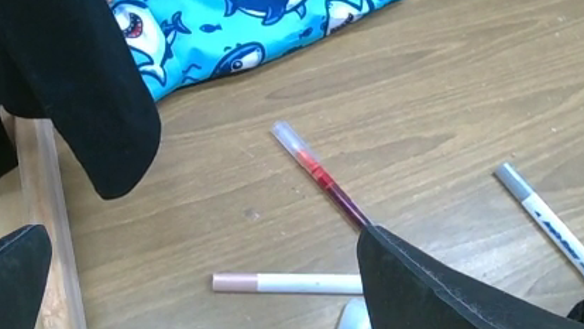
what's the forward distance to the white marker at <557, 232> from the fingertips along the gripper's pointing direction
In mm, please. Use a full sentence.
Only counting the approach direction, the white marker at <557, 232> is forward of the fingertip plane by 136 mm.

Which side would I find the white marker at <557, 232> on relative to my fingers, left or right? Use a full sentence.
Compared with the jaws, the white marker at <557, 232> is off to the right.

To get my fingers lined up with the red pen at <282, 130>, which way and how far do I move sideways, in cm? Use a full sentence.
The TCP must translate sideways to align with the red pen at <282, 130>, by 5.1 cm right.

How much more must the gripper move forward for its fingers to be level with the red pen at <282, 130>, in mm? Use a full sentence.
The axial distance from the jaws to the red pen at <282, 130> is 219 mm.

